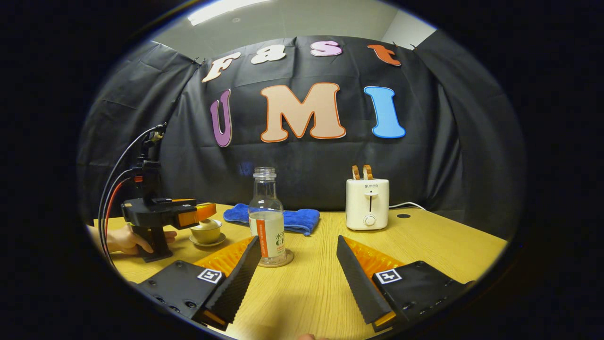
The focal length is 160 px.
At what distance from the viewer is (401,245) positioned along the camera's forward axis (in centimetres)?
27.1

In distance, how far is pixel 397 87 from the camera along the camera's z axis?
0.538 metres

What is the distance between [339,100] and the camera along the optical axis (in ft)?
1.945

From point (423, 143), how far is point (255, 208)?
751 millimetres

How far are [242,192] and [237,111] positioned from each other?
1.565 feet

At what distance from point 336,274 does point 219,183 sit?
0.697 metres

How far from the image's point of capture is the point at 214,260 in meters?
0.084

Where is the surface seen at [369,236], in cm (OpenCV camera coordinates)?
(18.6, 19.9, 36.0)

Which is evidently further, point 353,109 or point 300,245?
point 353,109

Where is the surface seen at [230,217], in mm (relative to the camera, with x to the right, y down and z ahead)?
(-262, 179, 479)

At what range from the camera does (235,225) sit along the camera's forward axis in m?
0.451

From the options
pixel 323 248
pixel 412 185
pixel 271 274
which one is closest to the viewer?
pixel 271 274

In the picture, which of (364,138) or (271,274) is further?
(364,138)

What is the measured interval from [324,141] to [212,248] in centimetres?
58.6

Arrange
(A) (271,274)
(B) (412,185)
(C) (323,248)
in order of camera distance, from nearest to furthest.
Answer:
(A) (271,274)
(C) (323,248)
(B) (412,185)

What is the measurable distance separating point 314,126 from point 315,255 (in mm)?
545

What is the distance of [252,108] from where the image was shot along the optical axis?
0.658m

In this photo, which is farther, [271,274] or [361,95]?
[361,95]

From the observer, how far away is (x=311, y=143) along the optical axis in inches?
24.77

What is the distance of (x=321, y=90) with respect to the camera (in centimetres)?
59.9

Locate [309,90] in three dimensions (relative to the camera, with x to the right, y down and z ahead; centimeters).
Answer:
(3.3, -44.1, 60.9)

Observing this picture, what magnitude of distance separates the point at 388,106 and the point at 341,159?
375 millimetres

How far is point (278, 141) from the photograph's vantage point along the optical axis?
2.130 ft
